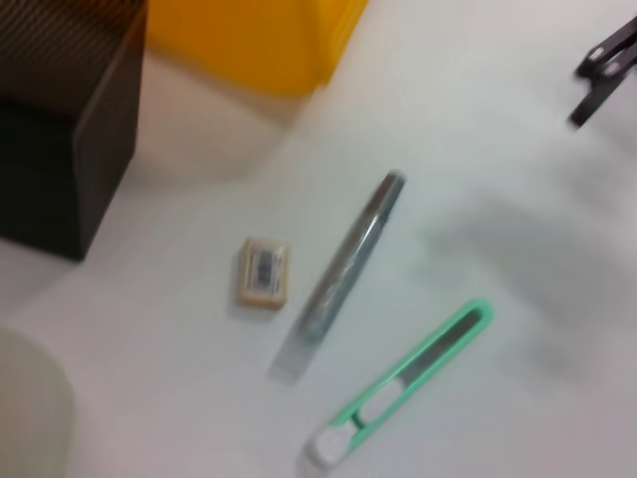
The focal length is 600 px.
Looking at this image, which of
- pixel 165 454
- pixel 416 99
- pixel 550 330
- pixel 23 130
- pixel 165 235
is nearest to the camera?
pixel 23 130

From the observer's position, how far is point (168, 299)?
289 millimetres

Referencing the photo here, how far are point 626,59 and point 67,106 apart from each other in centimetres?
24.0

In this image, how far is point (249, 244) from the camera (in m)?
0.299

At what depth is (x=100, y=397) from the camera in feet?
0.857

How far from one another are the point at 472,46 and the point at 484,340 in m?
0.220

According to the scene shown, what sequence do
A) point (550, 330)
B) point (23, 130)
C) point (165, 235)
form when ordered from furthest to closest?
point (550, 330)
point (165, 235)
point (23, 130)

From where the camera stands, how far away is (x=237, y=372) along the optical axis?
28.3 cm

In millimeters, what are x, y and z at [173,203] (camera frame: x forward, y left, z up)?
(311, 71, 20)

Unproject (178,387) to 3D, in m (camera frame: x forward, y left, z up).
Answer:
(0.272, 0.060, -0.065)

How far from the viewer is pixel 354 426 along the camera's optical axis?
0.907 ft

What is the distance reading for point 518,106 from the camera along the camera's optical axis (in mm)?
421

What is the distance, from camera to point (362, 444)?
28.5cm

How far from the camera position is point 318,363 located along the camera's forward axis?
11.66 inches

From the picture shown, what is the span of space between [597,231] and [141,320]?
0.286m

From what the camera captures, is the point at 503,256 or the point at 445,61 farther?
the point at 445,61

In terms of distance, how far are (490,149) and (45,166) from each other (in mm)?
278

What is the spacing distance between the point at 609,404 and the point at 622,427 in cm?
1.3

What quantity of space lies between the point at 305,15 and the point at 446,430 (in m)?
0.212

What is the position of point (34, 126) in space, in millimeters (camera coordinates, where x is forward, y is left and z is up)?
(192, 87, 36)

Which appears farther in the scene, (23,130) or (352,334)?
(352,334)

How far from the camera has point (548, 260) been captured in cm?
36.8

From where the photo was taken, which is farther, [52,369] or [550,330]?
[550,330]
